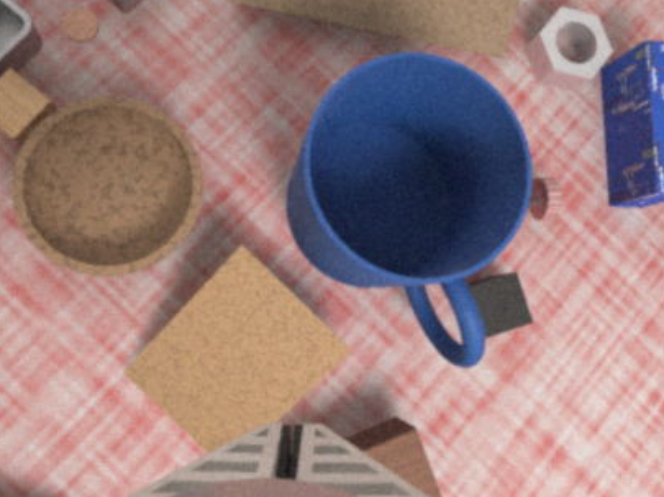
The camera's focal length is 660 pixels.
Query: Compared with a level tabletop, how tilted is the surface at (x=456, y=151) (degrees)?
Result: approximately 88 degrees
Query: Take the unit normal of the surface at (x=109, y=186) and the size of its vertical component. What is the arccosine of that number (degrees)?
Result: approximately 0 degrees
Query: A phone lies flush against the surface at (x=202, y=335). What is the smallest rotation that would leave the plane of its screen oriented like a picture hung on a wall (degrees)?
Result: approximately 64 degrees
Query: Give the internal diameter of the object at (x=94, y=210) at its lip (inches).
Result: approximately 3 inches
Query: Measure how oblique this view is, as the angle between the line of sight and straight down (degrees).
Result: approximately 11 degrees
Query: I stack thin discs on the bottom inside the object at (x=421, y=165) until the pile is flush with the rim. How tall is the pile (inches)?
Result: approximately 3 inches
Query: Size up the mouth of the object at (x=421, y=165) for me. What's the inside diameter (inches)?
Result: approximately 4 inches
